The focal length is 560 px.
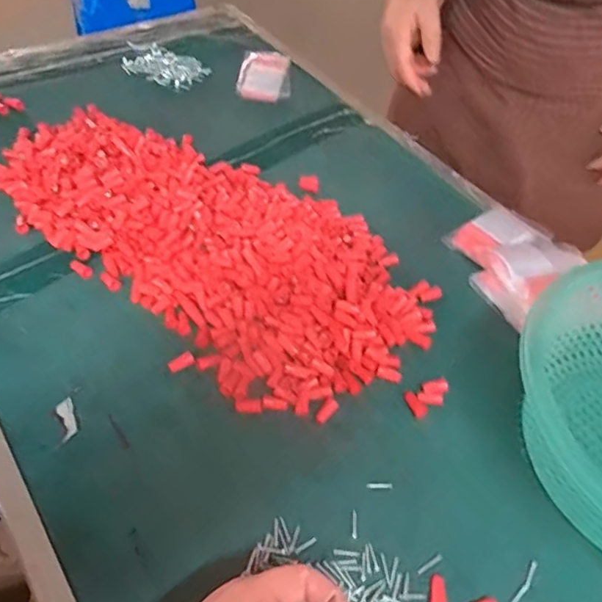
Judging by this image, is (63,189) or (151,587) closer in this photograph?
(151,587)

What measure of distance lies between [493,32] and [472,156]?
0.827 feet

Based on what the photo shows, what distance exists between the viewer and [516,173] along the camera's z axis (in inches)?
33.43

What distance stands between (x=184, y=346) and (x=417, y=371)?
8.53 inches

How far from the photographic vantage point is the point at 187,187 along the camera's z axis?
2.045 feet

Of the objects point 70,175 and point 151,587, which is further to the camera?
point 70,175

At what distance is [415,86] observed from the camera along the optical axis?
0.739 m

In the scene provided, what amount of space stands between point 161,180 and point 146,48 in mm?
391

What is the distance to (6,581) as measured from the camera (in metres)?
1.059

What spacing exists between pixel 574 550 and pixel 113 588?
0.341 m

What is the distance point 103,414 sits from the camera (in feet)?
1.557

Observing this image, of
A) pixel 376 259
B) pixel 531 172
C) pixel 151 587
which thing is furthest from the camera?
pixel 531 172

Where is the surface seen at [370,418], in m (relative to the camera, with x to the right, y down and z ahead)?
(0.060, 0.101, 0.481)

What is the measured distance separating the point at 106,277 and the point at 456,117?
2.059ft

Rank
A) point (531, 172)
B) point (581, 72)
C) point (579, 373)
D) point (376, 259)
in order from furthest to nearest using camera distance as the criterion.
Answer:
point (531, 172) > point (581, 72) > point (376, 259) > point (579, 373)

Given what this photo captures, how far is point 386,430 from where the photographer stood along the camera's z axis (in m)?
0.475

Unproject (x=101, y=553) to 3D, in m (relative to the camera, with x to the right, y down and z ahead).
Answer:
(-0.143, 0.181, 0.402)

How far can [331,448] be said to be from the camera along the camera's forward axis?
18.15 inches

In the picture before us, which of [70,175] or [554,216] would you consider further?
[554,216]

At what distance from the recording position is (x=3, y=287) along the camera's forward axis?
56.1 centimetres

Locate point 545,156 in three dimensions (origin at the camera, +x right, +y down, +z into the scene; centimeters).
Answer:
(35.0, -20.8, 80.5)

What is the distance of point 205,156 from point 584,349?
1.598ft

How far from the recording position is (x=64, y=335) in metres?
0.525
